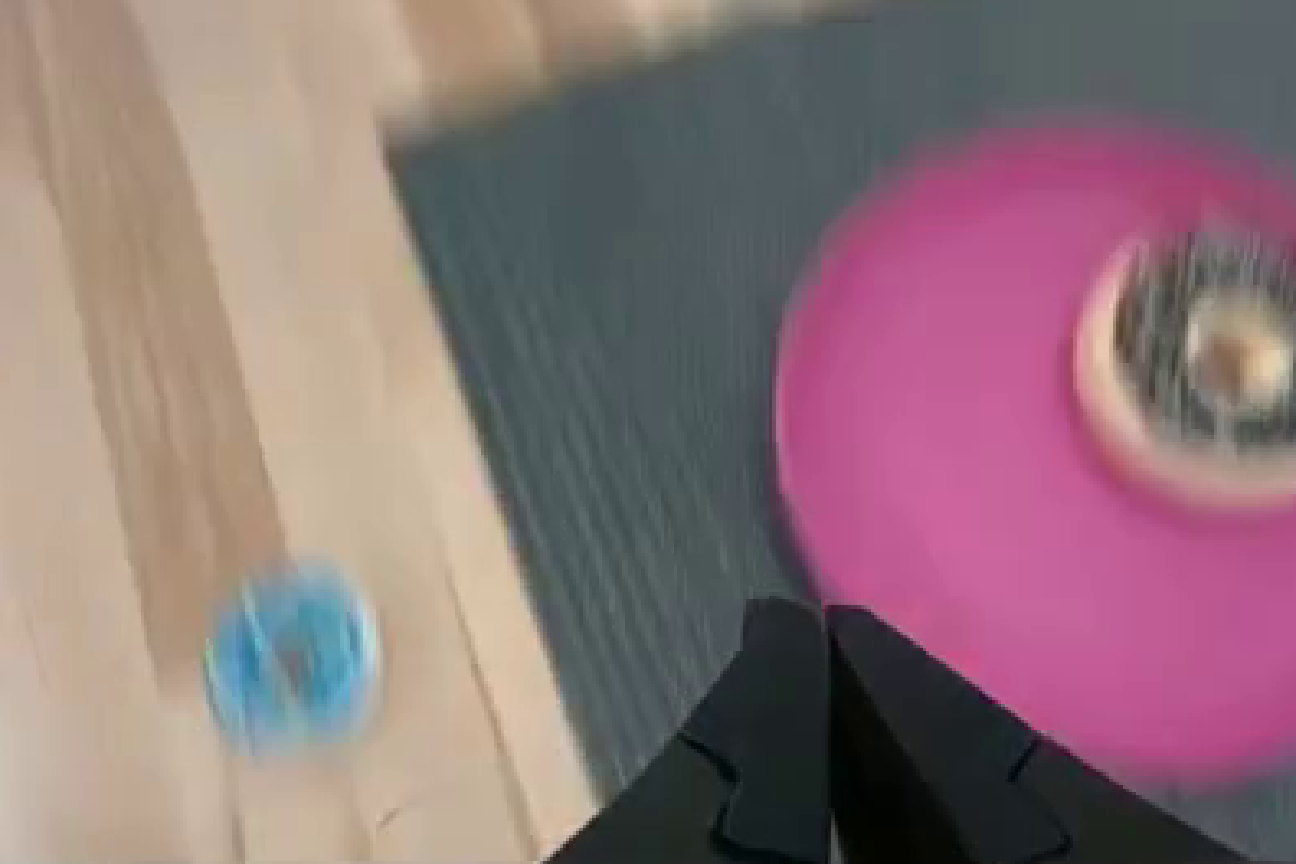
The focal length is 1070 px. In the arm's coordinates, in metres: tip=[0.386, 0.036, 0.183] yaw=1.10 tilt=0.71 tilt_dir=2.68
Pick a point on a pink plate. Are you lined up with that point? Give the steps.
Pink plate: at (1186, 636)
Going straight down, the gripper lands at: (768, 774)
Offset right in the image ≈ 0.117 m
Offset up in the image ≈ 0.036 m
Image right, in the arm's axes = (cos(yaw), sin(yaw)) = (cos(1.10), sin(1.10)) = (0.454, 0.891)
Image up, in the arm's axes = (-sin(yaw), cos(yaw)) = (-0.891, 0.454)
Move = offset right · image right + offset up · image up = 0.117 · (0.454, 0.891) + 0.036 · (-0.891, 0.454) = (0.021, 0.121) m
New position = tip + move = (0.386, 0.036) + (0.021, 0.121) = (0.407, 0.157) m
Length of the move = √(0.021² + 0.121²) = 0.123 m
Lined up (within 0.02 m)? 0.123 ≥ 0.02, so no
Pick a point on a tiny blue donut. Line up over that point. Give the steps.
Tiny blue donut: at (299, 646)
Going straight down, the gripper lands at: (768, 774)
Offset right in the image ≈ -0.128 m
Offset up in the image ≈ 0.033 m
Image right, in the arm's axes = (cos(yaw), sin(yaw)) = (cos(1.10), sin(1.10)) = (0.454, 0.891)
Image up, in the arm's axes = (-sin(yaw), cos(yaw)) = (-0.891, 0.454)
Move = offset right · image right + offset up · image up = -0.128 · (0.454, 0.891) + 0.033 · (-0.891, 0.454) = (-0.088, -0.099) m
New position = tip + move = (0.386, 0.036) + (-0.088, -0.099) = (0.298, -0.063) m
Length of the move = √((-0.088)² + (-0.099)²) = 0.132 m
Already lined up (within 0.02 m)? 0.132 ≥ 0.02, so no
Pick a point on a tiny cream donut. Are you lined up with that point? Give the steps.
Tiny cream donut: at (1222, 345)
Going straight down, the gripper lands at: (768, 774)
Offset right in the image ≈ 0.129 m
Offset up in the image ≈ 0.115 m
Image right, in the arm's axes = (cos(yaw), sin(yaw)) = (cos(1.10), sin(1.10)) = (0.454, 0.891)
Image up, in the arm's axes = (-sin(yaw), cos(yaw)) = (-0.891, 0.454)
Move = offset right · image right + offset up · image up = 0.129 · (0.454, 0.891) + 0.115 · (-0.891, 0.454) = (-0.044, 0.167) m
New position = tip + move = (0.386, 0.036) + (-0.044, 0.167) = (0.342, 0.203) m
Length of the move = √((-0.044)² + 0.167²) = 0.173 m
Lined up (within 0.02 m)? 0.173 ≥ 0.02, so no
